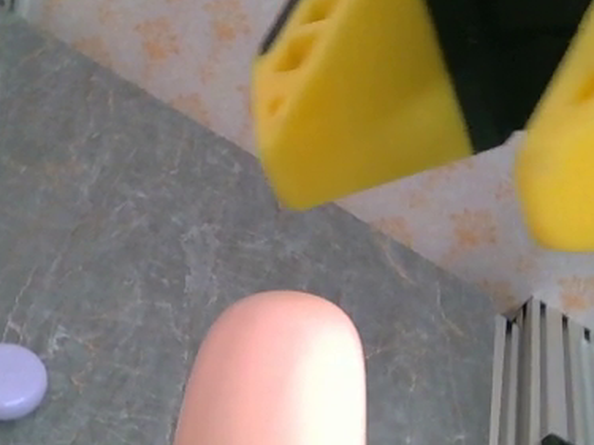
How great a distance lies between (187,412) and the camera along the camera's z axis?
6.2 centimetres

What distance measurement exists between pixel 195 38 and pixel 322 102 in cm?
63.7

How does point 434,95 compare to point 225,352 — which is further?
point 434,95

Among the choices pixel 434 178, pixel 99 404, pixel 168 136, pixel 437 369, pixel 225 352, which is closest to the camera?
pixel 225 352

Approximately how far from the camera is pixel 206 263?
53.0cm

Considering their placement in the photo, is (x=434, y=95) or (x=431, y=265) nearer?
(x=434, y=95)

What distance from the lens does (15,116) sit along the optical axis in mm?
563

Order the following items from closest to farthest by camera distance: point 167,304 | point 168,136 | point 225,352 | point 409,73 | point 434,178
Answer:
point 225,352 → point 409,73 → point 167,304 → point 168,136 → point 434,178

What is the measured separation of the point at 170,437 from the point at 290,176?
0.31 m

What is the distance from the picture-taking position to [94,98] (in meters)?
0.64

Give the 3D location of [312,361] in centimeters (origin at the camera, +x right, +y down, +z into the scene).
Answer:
(0.2, 1.4, 6.3)

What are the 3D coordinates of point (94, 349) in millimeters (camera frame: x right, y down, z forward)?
(-138, 86, 410)

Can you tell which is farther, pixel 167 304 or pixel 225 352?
pixel 167 304

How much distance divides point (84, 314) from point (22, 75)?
1.018 feet

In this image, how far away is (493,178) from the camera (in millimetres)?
692

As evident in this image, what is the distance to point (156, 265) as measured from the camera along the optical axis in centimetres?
50.1

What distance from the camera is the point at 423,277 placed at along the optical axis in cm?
66.8

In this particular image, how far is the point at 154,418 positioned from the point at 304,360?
0.36 m

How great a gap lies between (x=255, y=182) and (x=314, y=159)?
53.8 centimetres

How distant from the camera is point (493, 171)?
69.0 centimetres

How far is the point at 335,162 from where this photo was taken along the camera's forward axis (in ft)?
0.42

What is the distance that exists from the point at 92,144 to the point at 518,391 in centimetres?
47.6

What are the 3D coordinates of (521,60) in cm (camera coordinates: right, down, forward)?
(5.3, -3.8, 15.6)
